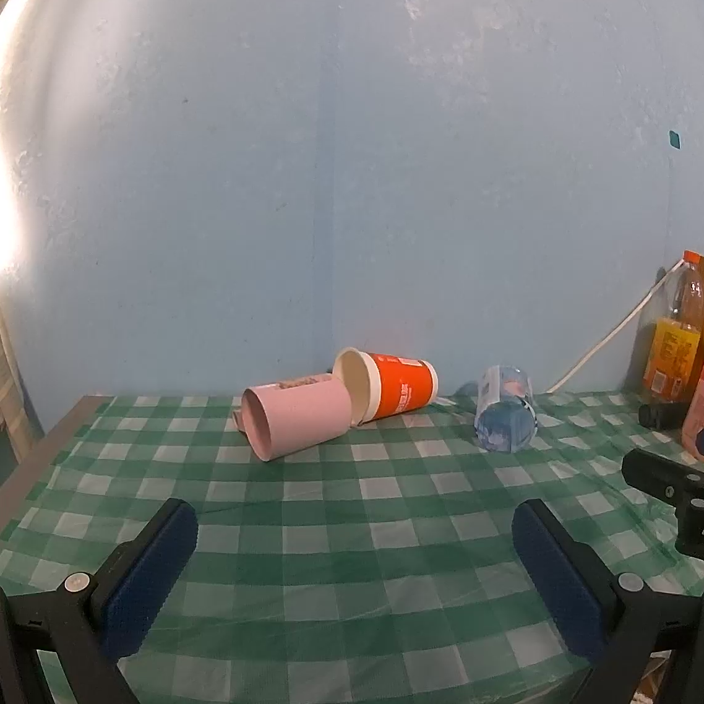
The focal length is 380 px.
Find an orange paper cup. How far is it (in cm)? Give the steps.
Pixel: (384, 384)
Edge pixels: (379, 354), (395, 414)
Size in the image = √((395 − 379)² + (414 − 354)²) = 62 px
True size ≈ 7.2 cm
Distance = focal length × true size / size in the image = 380 × 7.2 / 62 = 44.1 cm
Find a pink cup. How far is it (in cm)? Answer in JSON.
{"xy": [287, 415], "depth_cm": 34.6}
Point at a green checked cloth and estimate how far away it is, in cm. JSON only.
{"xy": [353, 610], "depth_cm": 22.3}
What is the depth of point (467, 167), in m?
0.396
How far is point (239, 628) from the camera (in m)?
0.201
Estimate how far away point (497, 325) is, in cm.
48.9
